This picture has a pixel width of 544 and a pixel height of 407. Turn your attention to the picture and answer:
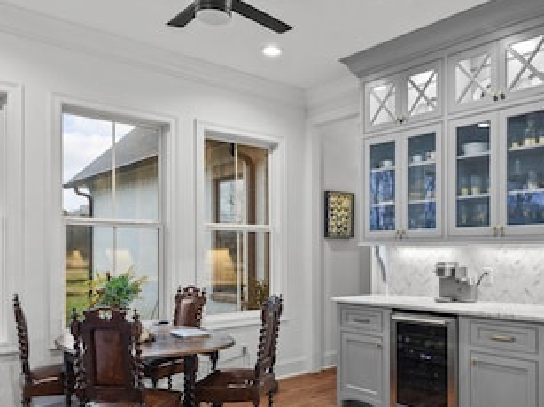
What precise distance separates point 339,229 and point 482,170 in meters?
2.56

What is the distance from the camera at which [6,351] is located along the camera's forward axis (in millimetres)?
4071

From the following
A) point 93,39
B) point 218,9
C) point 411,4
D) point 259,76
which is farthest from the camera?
point 259,76

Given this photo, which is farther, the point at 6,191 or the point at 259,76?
the point at 259,76

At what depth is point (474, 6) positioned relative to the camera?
382 centimetres

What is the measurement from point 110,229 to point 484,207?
3.07 m

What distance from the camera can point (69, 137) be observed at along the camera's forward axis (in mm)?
4692

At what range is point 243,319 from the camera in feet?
17.6

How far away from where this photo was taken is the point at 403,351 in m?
3.95

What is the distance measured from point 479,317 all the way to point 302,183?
290cm

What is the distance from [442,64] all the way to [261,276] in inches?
111

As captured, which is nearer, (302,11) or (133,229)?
(302,11)

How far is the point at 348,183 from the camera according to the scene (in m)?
6.54

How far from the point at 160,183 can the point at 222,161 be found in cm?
76

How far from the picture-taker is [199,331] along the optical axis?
12.8 ft

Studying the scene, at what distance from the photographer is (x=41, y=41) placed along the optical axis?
445 cm

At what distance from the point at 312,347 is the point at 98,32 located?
11.9ft

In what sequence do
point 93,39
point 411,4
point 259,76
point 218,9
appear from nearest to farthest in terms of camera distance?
point 218,9
point 411,4
point 93,39
point 259,76

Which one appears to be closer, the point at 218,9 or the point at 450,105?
the point at 218,9

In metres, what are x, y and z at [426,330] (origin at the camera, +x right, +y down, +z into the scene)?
(1.13, 0.92, 3.77)

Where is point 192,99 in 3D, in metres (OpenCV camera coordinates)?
(-0.70, -0.93, 5.22)

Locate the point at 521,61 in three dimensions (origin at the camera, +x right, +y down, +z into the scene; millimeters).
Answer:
(1715, -970, 3622)

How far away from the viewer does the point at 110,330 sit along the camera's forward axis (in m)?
3.03
